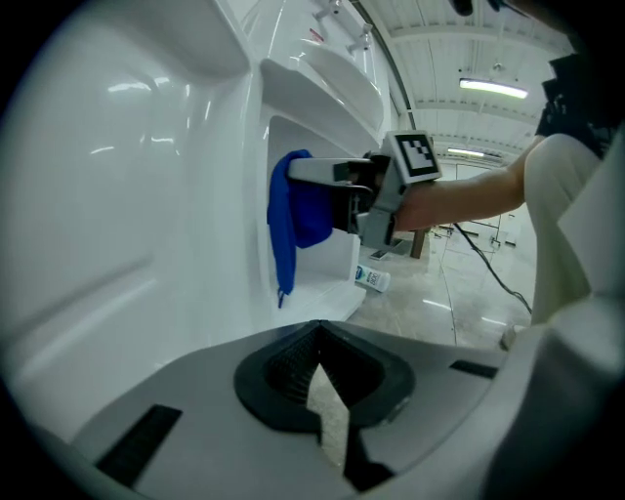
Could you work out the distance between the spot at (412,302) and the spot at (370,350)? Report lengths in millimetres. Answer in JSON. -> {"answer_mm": 446}
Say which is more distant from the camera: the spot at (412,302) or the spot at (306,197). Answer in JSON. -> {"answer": "spot at (412,302)"}
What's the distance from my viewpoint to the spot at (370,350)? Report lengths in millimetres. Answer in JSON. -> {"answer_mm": 63}
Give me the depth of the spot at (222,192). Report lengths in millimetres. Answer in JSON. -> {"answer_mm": 93}
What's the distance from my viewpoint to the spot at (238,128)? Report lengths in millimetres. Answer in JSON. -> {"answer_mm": 86}
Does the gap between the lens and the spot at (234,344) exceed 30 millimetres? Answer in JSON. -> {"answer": true}
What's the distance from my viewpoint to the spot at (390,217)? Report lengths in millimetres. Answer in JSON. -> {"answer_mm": 164}
